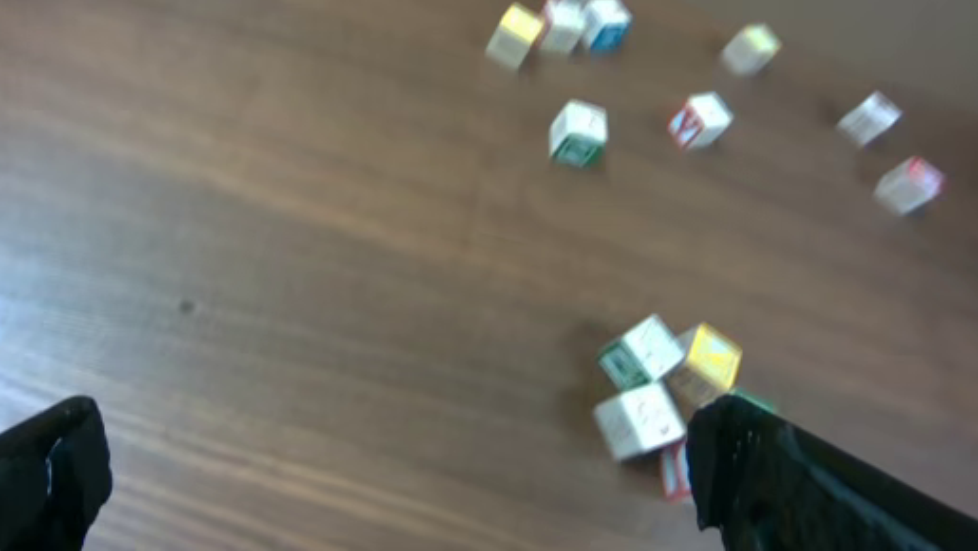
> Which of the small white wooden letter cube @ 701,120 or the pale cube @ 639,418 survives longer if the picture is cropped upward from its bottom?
the small white wooden letter cube
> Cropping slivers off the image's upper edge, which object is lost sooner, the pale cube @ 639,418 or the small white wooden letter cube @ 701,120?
the small white wooden letter cube
